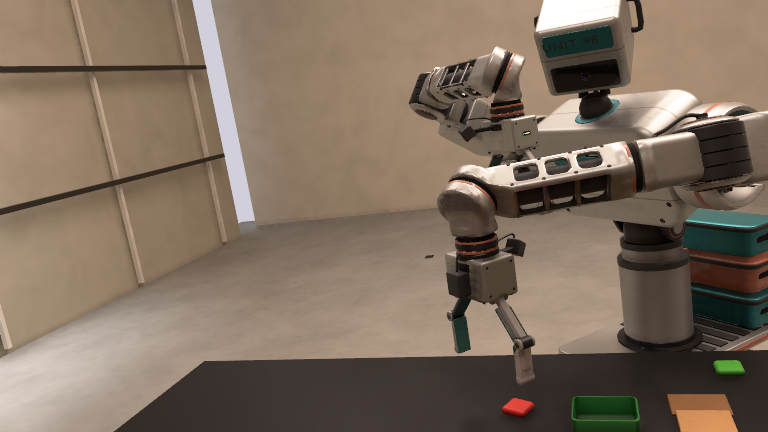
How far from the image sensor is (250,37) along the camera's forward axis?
6974mm

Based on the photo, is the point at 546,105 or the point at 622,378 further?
the point at 546,105

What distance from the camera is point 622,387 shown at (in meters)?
1.01

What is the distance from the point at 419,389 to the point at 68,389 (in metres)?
2.92

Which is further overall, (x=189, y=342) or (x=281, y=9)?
(x=281, y=9)

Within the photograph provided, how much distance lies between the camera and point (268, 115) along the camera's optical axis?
7.12 metres

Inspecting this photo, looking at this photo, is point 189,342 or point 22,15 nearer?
point 189,342

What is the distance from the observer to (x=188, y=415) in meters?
1.16

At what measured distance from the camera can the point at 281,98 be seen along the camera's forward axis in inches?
276.66

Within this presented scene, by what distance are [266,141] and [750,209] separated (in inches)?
190.60

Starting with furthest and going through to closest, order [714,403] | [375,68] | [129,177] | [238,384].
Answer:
[375,68]
[129,177]
[238,384]
[714,403]

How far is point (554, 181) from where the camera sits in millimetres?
861

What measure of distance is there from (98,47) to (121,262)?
1.77 meters

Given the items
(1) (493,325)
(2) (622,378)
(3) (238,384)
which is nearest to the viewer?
(2) (622,378)

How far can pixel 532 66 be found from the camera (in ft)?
20.21

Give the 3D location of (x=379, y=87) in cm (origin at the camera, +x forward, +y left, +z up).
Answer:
(666.4, 4.7, 135.6)

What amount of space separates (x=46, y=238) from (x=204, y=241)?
189.0cm

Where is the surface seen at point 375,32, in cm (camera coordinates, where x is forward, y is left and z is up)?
(654.5, 8.8, 190.2)

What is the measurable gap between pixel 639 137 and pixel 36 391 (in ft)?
11.18

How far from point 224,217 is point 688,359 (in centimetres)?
602.1

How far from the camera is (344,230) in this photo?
637.5 centimetres

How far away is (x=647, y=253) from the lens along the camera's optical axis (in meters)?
1.48

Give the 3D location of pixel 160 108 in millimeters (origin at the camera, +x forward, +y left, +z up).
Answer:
(5842, 2067, 994)
